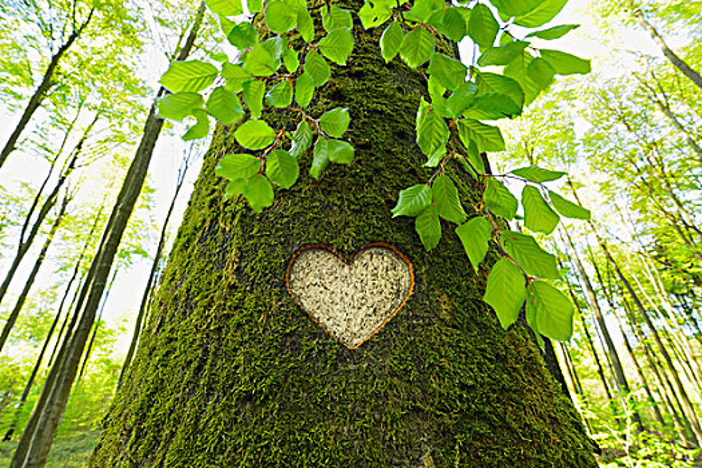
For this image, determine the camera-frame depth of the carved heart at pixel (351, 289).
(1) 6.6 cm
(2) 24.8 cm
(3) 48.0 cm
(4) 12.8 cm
3
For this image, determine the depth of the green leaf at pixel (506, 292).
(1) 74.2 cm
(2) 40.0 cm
2
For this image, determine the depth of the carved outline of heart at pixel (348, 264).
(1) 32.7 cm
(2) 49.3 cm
2
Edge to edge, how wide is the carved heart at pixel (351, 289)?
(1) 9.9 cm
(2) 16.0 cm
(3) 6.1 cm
2
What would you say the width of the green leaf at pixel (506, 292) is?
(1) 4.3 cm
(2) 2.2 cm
1
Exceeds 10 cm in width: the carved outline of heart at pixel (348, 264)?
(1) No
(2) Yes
2
